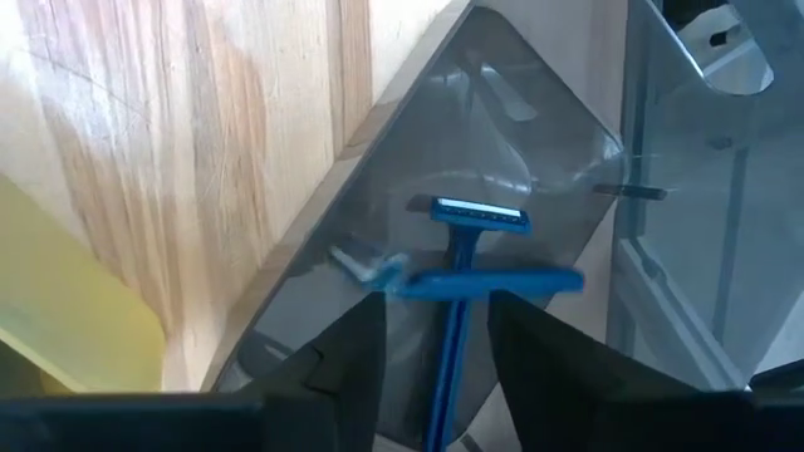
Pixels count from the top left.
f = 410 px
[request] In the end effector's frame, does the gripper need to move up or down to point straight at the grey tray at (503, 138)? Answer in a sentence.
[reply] Go up.
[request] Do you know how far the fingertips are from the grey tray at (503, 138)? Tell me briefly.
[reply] Around 0.10 m, I'd say.
